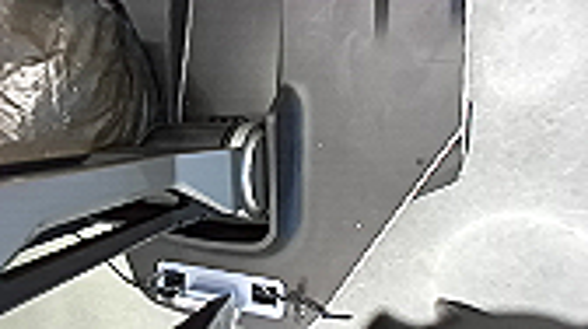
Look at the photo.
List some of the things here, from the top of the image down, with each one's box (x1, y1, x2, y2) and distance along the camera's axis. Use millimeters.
1. dark gray plastic panel: [130, 0, 462, 301], 386 mm
2. shiny brown plastic bag: [0, 0, 150, 164], 313 mm
3. dark gray plastic panel: [186, 0, 280, 119], 488 mm
4. white plastic bracket: [158, 262, 287, 318], 487 mm

